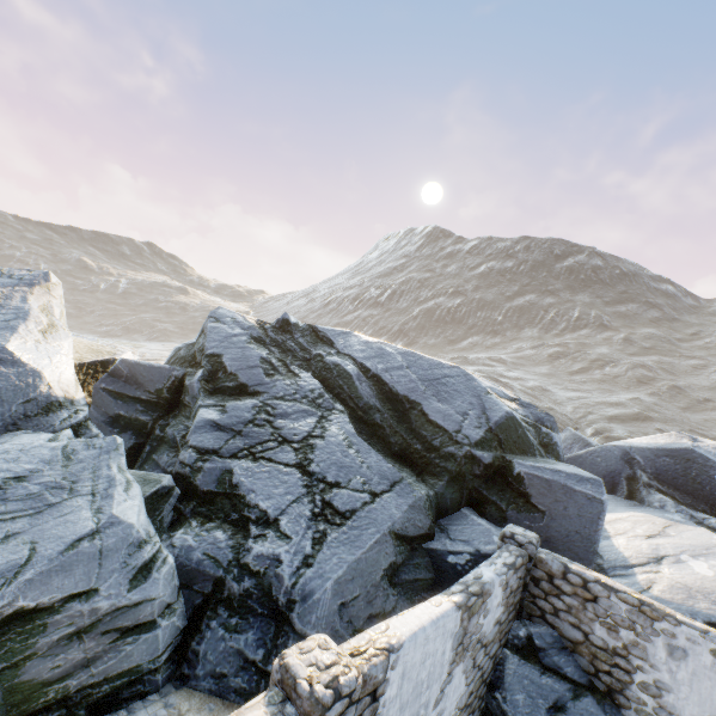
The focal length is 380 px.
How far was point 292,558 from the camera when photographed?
7.26 metres

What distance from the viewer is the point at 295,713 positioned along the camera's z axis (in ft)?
11.5

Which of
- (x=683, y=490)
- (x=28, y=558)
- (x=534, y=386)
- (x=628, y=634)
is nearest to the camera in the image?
(x=28, y=558)

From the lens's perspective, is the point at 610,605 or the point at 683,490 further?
the point at 683,490

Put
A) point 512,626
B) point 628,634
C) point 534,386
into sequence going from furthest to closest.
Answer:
point 534,386 → point 512,626 → point 628,634

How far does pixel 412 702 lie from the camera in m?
5.03

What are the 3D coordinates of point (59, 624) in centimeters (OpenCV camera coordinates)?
(-417, 373, 533)

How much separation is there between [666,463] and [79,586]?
1787 cm

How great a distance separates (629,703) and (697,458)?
10545 millimetres

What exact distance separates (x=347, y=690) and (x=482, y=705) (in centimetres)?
545

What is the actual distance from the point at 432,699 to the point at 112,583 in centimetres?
504

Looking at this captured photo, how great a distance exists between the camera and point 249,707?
3.48 metres

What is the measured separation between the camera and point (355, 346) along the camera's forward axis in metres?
14.1

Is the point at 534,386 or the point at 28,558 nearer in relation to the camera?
the point at 28,558

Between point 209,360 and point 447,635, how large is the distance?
33.4ft

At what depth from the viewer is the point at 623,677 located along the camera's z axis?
6890 millimetres

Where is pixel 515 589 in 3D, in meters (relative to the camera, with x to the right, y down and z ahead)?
(3.15, 4.65, 7.63)

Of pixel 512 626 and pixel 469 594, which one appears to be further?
pixel 512 626

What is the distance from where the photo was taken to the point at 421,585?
9087mm

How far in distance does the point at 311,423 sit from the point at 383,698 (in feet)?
22.1

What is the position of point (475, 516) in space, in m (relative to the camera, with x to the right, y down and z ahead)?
(3.15, 4.30, 10.28)

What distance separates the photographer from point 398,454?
11.5 metres

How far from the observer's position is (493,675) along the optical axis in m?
7.32
